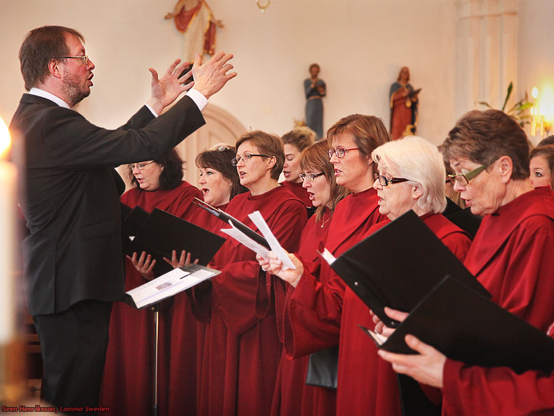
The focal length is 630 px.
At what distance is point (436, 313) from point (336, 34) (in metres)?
12.1

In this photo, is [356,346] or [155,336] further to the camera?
[155,336]

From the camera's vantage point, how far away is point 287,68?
12949mm

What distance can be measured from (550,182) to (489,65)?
9.45 metres

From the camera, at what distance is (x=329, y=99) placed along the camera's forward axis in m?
13.1

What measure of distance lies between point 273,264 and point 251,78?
10.2 m

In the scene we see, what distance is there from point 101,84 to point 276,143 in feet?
27.5

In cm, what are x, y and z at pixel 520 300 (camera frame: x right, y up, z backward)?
(80, -31, -210)

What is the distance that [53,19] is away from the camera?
1174 cm

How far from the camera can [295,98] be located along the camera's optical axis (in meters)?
13.0

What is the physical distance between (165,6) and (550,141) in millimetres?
9032

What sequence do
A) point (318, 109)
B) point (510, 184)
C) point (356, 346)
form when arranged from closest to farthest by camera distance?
point (510, 184), point (356, 346), point (318, 109)

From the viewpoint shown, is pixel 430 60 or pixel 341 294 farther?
pixel 430 60

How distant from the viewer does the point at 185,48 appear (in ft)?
40.3

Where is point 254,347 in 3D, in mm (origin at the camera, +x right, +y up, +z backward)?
(-143, -888, -4030)

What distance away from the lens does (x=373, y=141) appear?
341 centimetres

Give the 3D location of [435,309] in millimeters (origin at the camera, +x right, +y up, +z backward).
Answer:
(420, -268, -1681)

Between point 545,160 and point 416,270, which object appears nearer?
point 416,270

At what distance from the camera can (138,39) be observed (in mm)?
12200

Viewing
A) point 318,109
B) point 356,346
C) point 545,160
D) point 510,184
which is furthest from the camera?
point 318,109

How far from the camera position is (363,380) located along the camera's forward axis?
9.29 feet

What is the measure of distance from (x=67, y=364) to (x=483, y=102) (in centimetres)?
1117

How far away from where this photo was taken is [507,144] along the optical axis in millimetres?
2396
